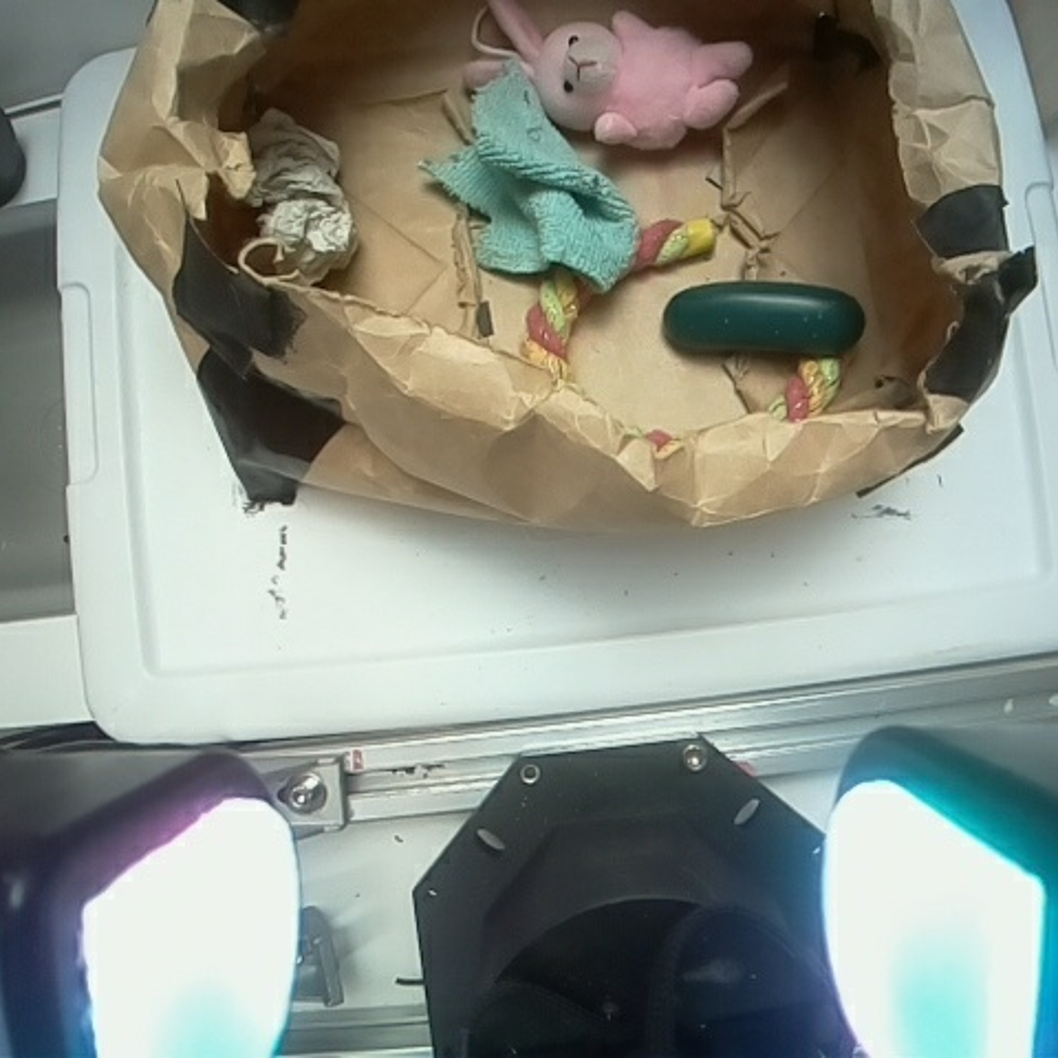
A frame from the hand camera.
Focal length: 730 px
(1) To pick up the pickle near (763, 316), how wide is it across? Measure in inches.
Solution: I'd say 1.1 inches.
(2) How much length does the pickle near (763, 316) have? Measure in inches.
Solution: I'd put the pickle near (763, 316) at 3.0 inches.
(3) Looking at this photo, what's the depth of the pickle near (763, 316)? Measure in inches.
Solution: I'd say 10.8 inches.
